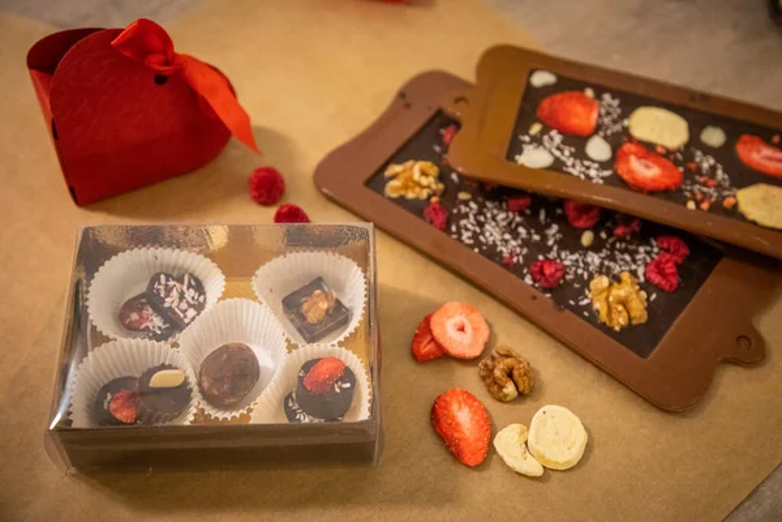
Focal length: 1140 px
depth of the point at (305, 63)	58.6 centimetres
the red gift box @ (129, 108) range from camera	48.4 centimetres
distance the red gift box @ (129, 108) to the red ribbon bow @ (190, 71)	3.0 centimetres
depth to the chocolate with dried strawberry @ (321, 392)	42.8 centimetres
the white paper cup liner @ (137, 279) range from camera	45.8 centimetres
